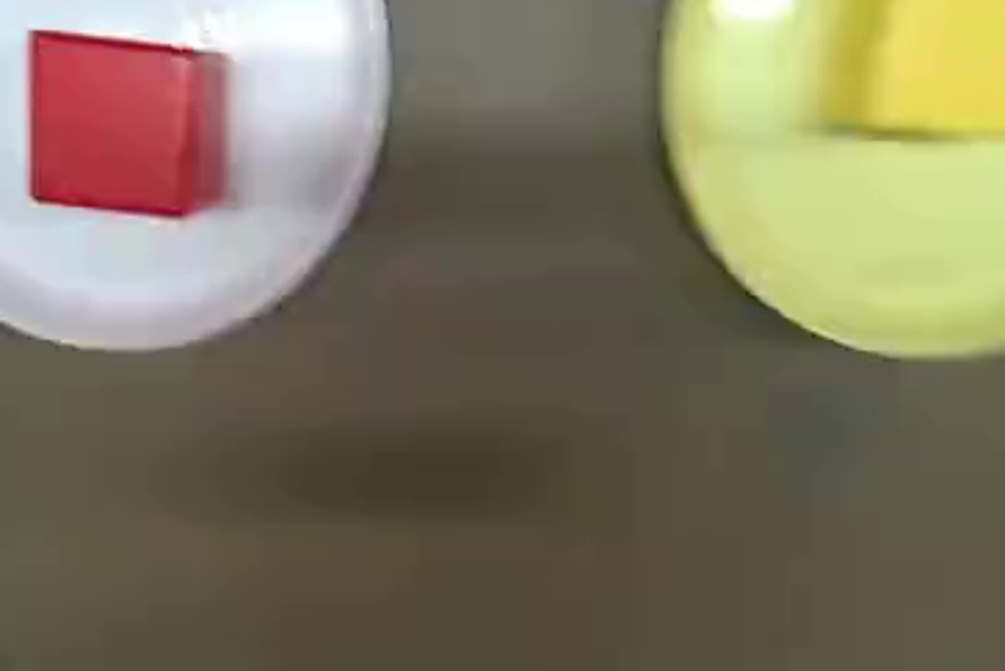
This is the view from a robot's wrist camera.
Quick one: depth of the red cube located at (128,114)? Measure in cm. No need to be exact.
~31 centimetres
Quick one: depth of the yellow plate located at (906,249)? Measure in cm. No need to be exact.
~36 centimetres
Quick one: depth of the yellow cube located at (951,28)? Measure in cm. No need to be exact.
~29 centimetres
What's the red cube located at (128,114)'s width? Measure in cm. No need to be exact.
~6 centimetres
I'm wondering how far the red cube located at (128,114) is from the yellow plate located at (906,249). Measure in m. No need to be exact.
~0.26 metres
